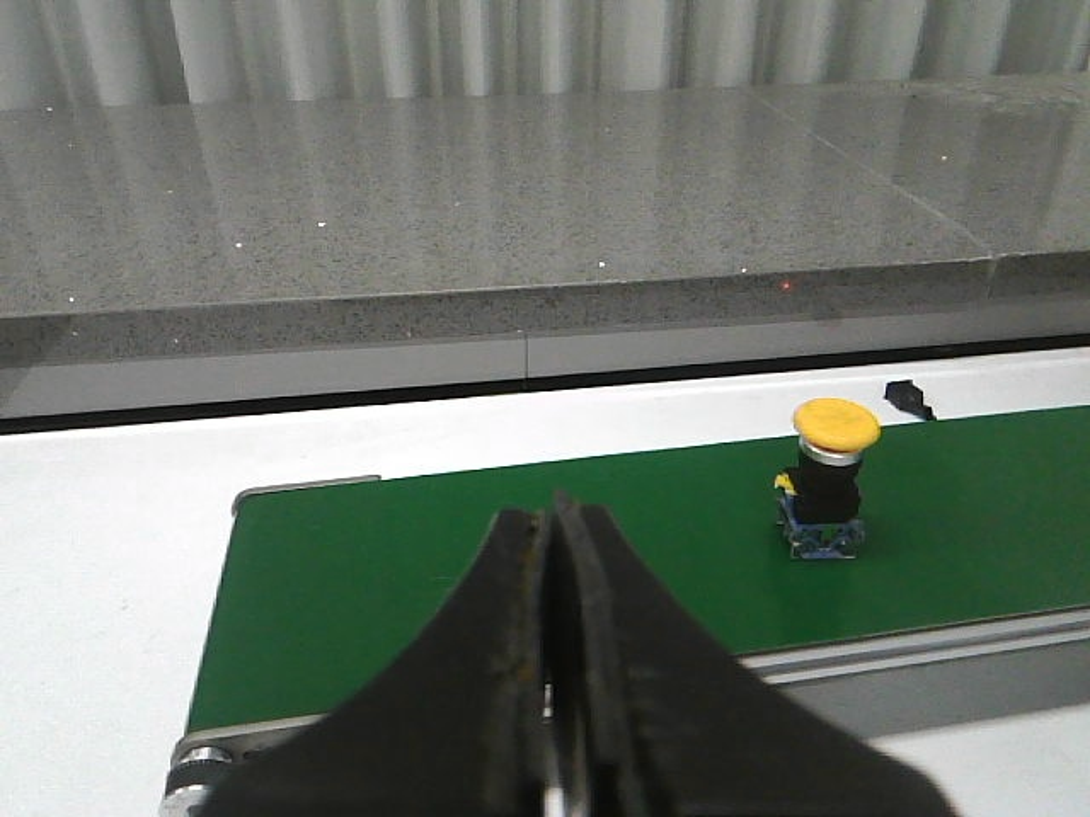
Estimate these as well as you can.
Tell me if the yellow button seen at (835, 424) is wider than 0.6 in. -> yes
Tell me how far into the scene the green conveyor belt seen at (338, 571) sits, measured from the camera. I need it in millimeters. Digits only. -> 409
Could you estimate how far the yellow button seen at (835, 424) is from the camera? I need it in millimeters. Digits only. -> 384
